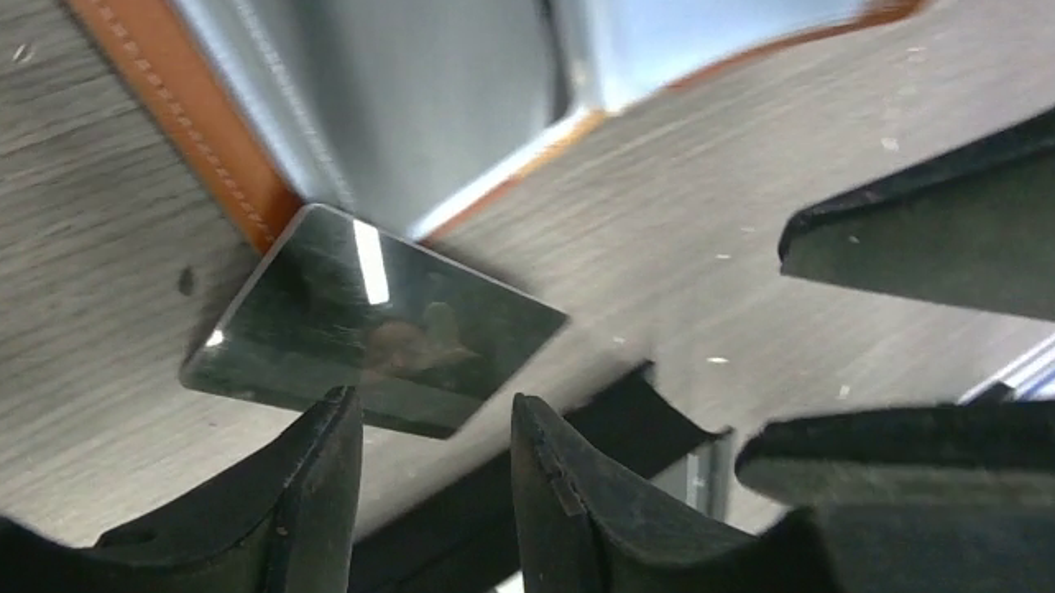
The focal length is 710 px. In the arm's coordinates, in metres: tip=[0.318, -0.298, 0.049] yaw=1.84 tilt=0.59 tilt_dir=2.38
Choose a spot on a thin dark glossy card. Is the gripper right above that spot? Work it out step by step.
Thin dark glossy card: at (360, 314)
Where the gripper would land: (374, 340)
Gap right in the picture ≈ -0.004 m
Gap up in the picture ≈ 0.008 m
Picture right, in the arm's axes = (cos(yaw), sin(yaw)) = (cos(1.84), sin(1.84)) = (-0.266, 0.964)
Picture up, in the arm's axes = (-sin(yaw), cos(yaw)) = (-0.964, -0.266)
Move = gap right · picture right + gap up · picture up = -0.004 · (-0.266, 0.964) + 0.008 · (-0.964, -0.266) = (-0.007, -0.006) m
Goal = tip + move = (0.318, -0.298) + (-0.007, -0.006) = (0.311, -0.304) m
Distance to move = √((-0.007)² + (-0.006)²) = 0.009 m
Lined up (within 0.02 m)? 0.009 < 0.02, so yes
